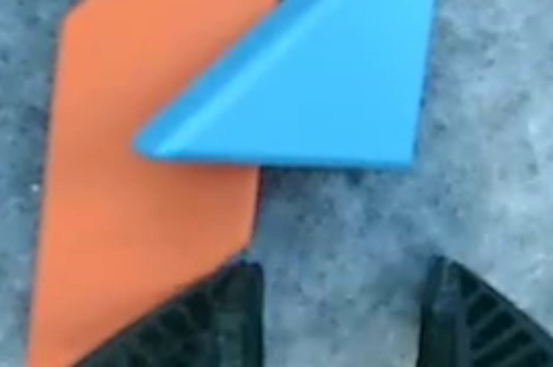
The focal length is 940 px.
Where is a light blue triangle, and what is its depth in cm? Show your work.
Position in the image: (328, 65)
Opposite edges: (278, 4), (414, 151)
Apparent span = √((414 - 278)² + (151 - 4)²) = 200 px
True span ≈ 2.4 cm
Distance from the camera = focal length × true span / apparent span = 940 × 2.4 / 200 = 11.3 cm
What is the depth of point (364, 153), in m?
0.109
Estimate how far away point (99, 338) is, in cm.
11.5
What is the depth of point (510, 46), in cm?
11.9
